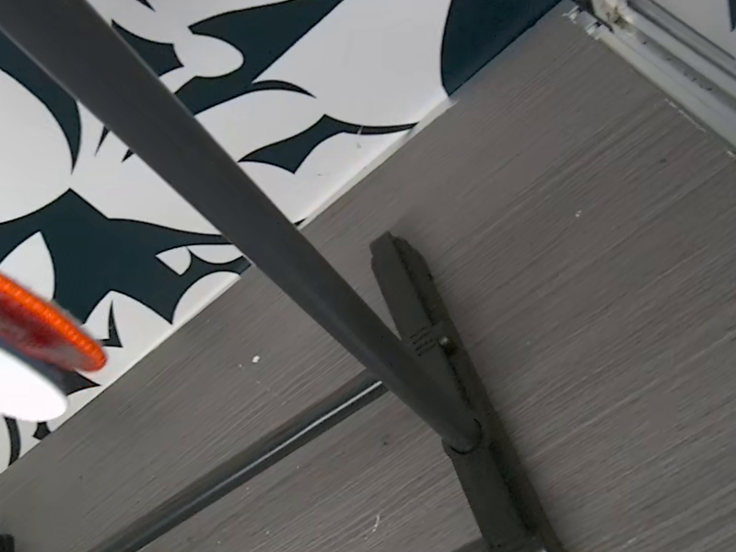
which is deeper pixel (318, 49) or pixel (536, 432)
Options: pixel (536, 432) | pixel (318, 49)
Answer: pixel (318, 49)
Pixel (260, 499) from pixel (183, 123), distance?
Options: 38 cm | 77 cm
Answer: 38 cm
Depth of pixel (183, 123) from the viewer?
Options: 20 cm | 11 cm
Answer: 20 cm
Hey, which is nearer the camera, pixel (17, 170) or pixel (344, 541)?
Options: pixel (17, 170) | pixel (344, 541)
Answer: pixel (344, 541)
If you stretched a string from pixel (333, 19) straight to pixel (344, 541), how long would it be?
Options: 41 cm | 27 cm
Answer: 41 cm
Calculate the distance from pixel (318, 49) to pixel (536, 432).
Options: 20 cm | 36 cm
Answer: 36 cm
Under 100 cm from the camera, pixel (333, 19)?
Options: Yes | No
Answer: Yes
